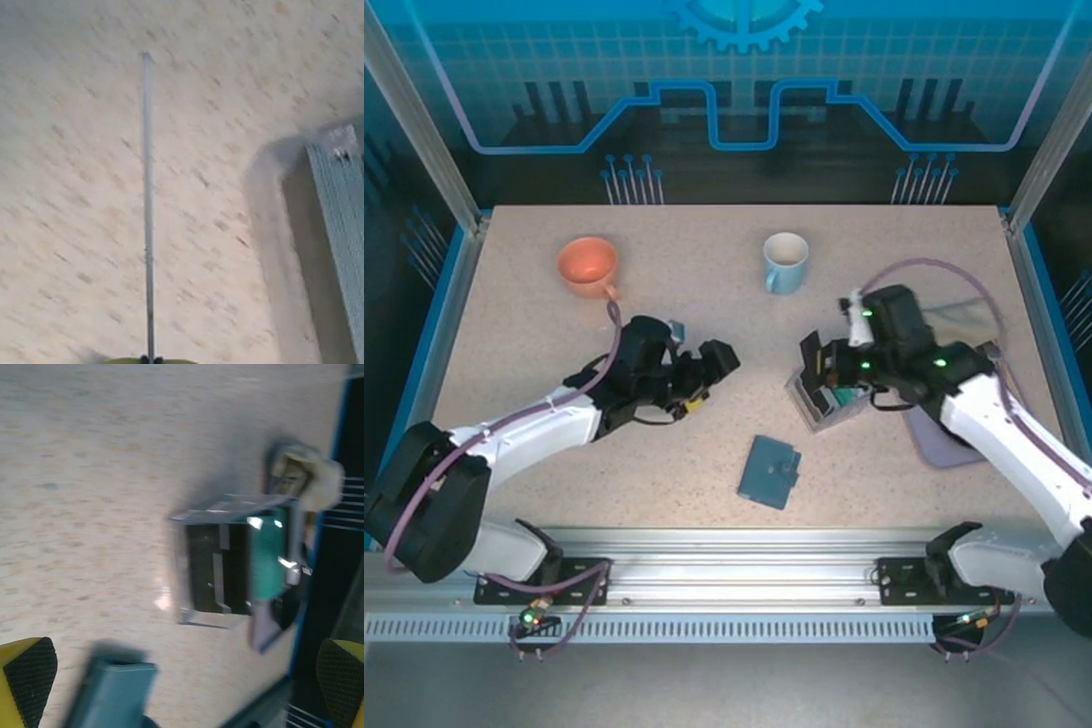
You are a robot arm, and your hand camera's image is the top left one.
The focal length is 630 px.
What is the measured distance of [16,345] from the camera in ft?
0.991

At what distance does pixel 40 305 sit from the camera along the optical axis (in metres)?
0.301

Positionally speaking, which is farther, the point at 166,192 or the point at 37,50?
the point at 37,50

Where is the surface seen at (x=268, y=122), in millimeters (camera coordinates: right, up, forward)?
(37, 26, 274)

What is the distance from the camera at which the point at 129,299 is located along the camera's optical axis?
0.935ft

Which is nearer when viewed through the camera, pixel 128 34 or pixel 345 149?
pixel 345 149

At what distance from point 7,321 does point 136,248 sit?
7.8 centimetres

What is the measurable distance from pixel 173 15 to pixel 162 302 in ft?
0.441

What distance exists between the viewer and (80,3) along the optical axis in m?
0.316

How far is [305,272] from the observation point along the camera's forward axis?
0.853ft

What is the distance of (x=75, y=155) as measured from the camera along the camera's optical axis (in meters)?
0.305

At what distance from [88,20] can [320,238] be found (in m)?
0.171

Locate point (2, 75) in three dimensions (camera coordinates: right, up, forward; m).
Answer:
(-0.096, 0.057, 0.327)

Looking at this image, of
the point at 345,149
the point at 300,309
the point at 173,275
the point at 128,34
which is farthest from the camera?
the point at 128,34

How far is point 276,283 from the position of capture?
0.865 ft

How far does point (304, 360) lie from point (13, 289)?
0.469ft

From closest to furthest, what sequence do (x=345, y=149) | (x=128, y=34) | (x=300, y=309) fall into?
(x=345, y=149) < (x=300, y=309) < (x=128, y=34)

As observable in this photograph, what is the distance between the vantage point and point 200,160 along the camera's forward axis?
28.2cm

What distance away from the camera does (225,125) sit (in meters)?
0.280

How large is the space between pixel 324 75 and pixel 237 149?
1.91 inches

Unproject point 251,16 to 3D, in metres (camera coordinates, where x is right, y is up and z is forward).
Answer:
(0.031, 0.075, 0.283)

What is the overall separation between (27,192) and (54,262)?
3.9 cm

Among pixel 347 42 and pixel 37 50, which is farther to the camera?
pixel 37 50
